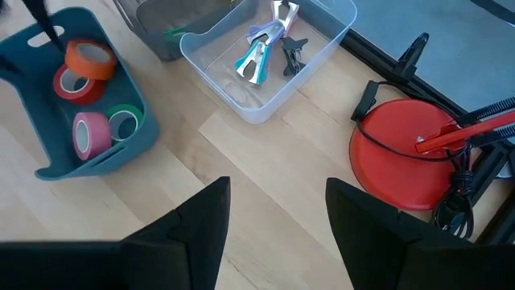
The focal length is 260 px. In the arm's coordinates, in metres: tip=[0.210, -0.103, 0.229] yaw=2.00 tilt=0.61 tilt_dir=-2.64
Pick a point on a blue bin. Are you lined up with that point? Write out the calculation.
Blue bin: pixel (38, 60)
Spot straight below the gripper: (274, 203)
Error right in the image ≈ -0.326 m
Error up in the image ≈ 0.192 m
Image right, in the arm's axes = (cos(yaw), sin(yaw)) = (cos(2.00), sin(2.00)) = (-0.416, 0.909)
Image up, in the arm's axes = (-sin(yaw), cos(yaw)) = (-0.909, -0.416)
Move = error right × image right + error up × image up = -0.326 × (-0.416, 0.909) + 0.192 × (-0.909, -0.416) = (-0.039, -0.376) m
Target = tip + move = (0.210, -0.103) + (-0.039, -0.376) = (0.171, -0.479) m
Length of the move = √((-0.039)² + (-0.376)²) = 0.378 m
Lined up (within 0.02 m)? 0.378 ≥ 0.02, so no
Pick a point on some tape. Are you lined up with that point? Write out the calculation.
Tape: pixel (90, 59)
Spot straight below the gripper: (274, 203)
Error right in the image ≈ -0.252 m
Error up in the image ≈ 0.194 m
Image right, in the arm's axes = (cos(yaw), sin(yaw)) = (cos(2.00), sin(2.00)) = (-0.416, 0.909)
Image up, in the arm's axes = (-sin(yaw), cos(yaw)) = (-0.909, -0.416)
Move = error right × image right + error up × image up = -0.252 × (-0.416, 0.909) + 0.194 × (-0.909, -0.416) = (-0.072, -0.310) m
Target = tip + move = (0.210, -0.103) + (-0.072, -0.310) = (0.138, -0.413) m
Length of the move = √((-0.072)² + (-0.310)²) = 0.318 m
Lined up (within 0.02 m)? 0.318 ≥ 0.02, so no
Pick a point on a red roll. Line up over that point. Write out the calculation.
Red roll: pixel (84, 96)
Spot straight below the gripper: (274, 203)
Error right in the image ≈ -0.266 m
Error up in the image ≈ 0.147 m
Image right, in the arm's axes = (cos(yaw), sin(yaw)) = (cos(2.00), sin(2.00)) = (-0.416, 0.909)
Image up, in the arm's axes = (-sin(yaw), cos(yaw)) = (-0.909, -0.416)
Move = error right × image right + error up × image up = -0.266 × (-0.416, 0.909) + 0.147 × (-0.909, -0.416) = (-0.023, -0.303) m
Target = tip + move = (0.210, -0.103) + (-0.023, -0.303) = (0.187, -0.406) m
Length of the move = √((-0.023)² + (-0.303)²) = 0.304 m
Lined up already (within 0.02 m)? 0.304 ≥ 0.02, so no
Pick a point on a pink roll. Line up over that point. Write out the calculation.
Pink roll: pixel (92, 132)
Spot straight below the gripper: (274, 203)
Error right in the image ≈ -0.227 m
Error up in the image ≈ 0.085 m
Image right, in the arm's axes = (cos(yaw), sin(yaw)) = (cos(2.00), sin(2.00)) = (-0.416, 0.909)
Image up, in the arm's axes = (-sin(yaw), cos(yaw)) = (-0.909, -0.416)
Move = error right × image right + error up × image up = -0.227 × (-0.416, 0.909) + 0.085 × (-0.909, -0.416) = (0.017, -0.242) m
Target = tip + move = (0.210, -0.103) + (0.017, -0.242) = (0.227, -0.345) m
Length of the move = √(0.017² + (-0.242)²) = 0.243 m
Lined up already (within 0.02 m)? 0.243 ≥ 0.02, so no
